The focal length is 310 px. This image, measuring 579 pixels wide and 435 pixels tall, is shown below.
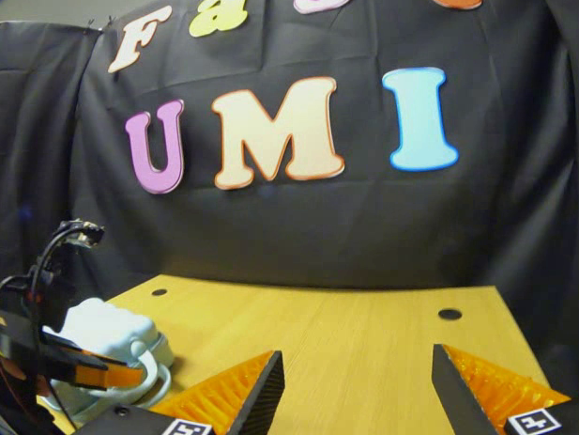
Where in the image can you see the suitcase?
(114, 330)

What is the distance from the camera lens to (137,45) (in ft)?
2.984

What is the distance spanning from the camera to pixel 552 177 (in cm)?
56.4

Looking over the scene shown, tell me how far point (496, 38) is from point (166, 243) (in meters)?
1.242

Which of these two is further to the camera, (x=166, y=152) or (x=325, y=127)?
(x=166, y=152)

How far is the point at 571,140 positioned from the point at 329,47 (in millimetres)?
738

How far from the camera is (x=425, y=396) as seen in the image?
1.159 feet

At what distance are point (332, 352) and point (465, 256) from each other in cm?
44.9

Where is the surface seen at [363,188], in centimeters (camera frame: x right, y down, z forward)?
(18.3, -8.3, 72.7)

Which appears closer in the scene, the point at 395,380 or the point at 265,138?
the point at 395,380

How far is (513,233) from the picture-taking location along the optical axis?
2.078 ft

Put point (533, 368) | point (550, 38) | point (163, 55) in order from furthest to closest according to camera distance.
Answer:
1. point (163, 55)
2. point (550, 38)
3. point (533, 368)

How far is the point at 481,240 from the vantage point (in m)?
0.654

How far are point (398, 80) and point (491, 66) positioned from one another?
270 mm

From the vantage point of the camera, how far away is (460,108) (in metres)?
0.617

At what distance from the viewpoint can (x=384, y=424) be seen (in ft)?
1.042

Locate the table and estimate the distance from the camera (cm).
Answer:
(353, 330), 58.8 cm

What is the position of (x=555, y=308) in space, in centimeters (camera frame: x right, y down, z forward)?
(78.2, 31.8, 59.8)

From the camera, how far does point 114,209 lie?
100.4cm
